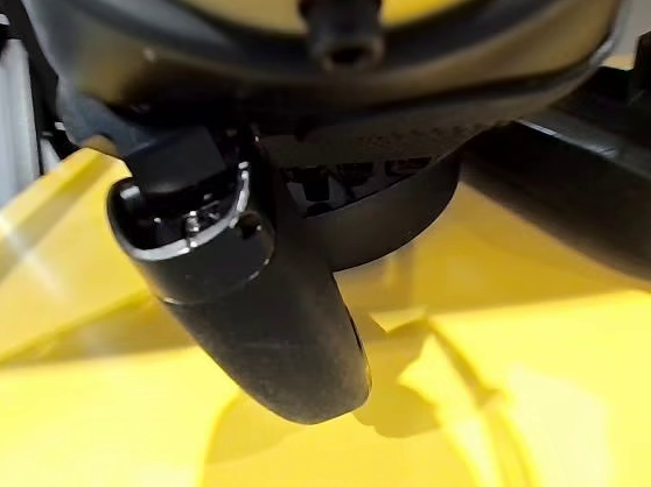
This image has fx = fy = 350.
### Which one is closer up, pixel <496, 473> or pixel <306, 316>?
pixel <306, 316>

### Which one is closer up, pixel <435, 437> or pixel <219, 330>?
pixel <219, 330>

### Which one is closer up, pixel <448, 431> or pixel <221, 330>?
pixel <221, 330>

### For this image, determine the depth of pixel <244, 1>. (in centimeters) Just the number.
4.3

